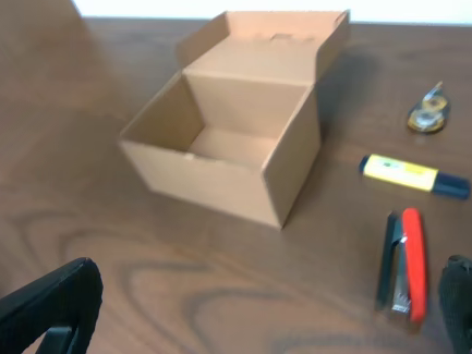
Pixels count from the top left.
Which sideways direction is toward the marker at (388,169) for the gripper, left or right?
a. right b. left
a.
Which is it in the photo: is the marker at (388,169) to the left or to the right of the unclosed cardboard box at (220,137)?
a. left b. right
b.
